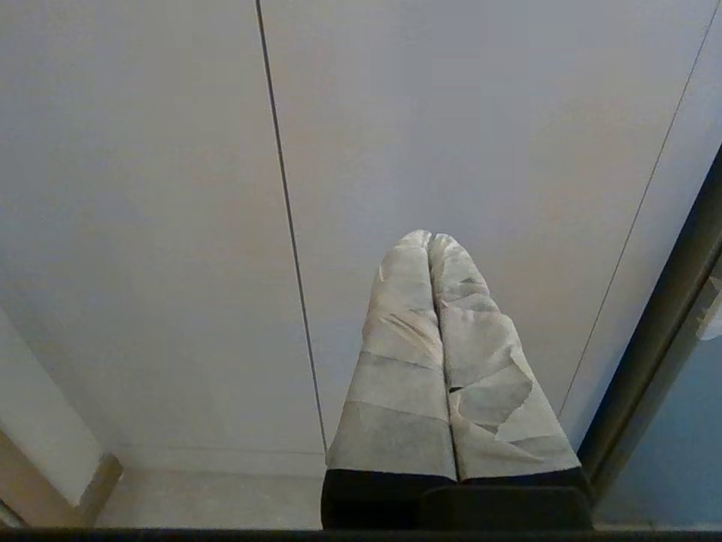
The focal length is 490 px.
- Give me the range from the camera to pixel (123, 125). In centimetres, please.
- 70.3cm or so.
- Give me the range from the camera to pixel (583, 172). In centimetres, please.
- 67.3cm or so.
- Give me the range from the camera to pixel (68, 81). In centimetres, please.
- 67.1cm or so.
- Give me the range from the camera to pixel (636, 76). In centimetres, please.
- 58.5cm or so.
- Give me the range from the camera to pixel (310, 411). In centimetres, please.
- 111.1cm or so.
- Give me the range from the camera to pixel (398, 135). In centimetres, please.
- 66.6cm or so.
